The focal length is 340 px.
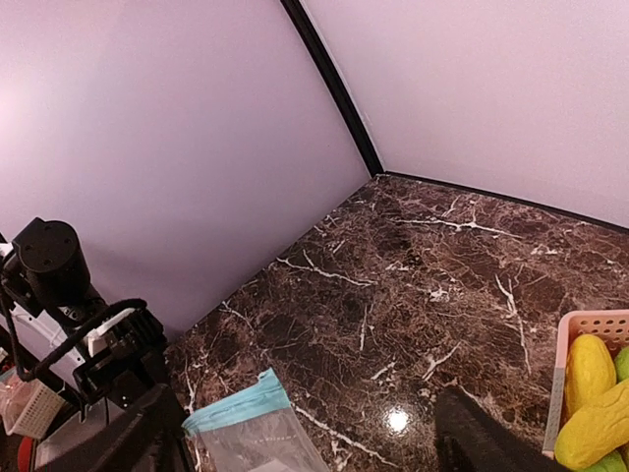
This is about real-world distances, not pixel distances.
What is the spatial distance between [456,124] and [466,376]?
45.7cm

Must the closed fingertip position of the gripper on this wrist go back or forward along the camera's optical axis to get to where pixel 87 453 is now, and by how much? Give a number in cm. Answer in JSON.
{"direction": "back", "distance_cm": 4.1}

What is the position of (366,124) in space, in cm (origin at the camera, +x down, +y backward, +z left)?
(-28.9, -82.8, -15.7)

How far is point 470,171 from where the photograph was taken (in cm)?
62.7

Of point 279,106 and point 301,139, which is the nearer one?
point 279,106

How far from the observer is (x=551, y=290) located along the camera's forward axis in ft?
1.22

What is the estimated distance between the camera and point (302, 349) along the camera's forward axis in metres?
0.53

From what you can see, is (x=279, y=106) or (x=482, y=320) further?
(x=279, y=106)

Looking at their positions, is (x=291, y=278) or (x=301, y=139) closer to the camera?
(x=291, y=278)

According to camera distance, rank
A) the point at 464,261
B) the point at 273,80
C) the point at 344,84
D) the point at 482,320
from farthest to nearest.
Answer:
the point at 344,84, the point at 273,80, the point at 464,261, the point at 482,320

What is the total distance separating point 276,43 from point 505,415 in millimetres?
822

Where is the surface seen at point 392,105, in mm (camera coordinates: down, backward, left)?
(-293, -699, -195)

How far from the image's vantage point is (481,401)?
32.0 centimetres

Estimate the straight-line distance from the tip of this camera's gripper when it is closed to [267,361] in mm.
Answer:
476

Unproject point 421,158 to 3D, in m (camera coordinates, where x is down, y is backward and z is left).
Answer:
(-0.181, -0.739, -0.270)

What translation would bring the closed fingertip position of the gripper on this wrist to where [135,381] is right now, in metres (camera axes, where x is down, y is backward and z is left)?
(0.072, -0.154, 0.147)

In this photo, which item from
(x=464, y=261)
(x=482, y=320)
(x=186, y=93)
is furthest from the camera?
(x=186, y=93)

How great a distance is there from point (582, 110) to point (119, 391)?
0.65 meters

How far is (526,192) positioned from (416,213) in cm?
22.7

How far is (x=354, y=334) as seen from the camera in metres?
0.50

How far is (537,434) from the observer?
25.4cm

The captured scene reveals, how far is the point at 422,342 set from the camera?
0.43m

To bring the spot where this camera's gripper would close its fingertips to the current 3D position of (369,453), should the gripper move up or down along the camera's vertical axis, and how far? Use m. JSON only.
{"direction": "down", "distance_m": 0.205}

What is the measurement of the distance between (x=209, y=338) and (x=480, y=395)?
0.52 metres

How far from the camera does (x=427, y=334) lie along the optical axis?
1.423 ft

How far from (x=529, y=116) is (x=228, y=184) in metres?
0.61

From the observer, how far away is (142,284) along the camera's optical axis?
686 mm
